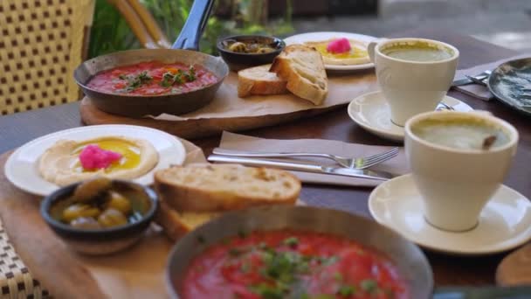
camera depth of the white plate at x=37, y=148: 112 centimeters
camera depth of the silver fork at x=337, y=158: 115 centimeters
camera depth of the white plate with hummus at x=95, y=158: 108 centimeters
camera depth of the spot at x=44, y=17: 171 centimeters
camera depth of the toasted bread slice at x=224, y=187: 99 centimeters
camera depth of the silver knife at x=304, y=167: 113 centimeters
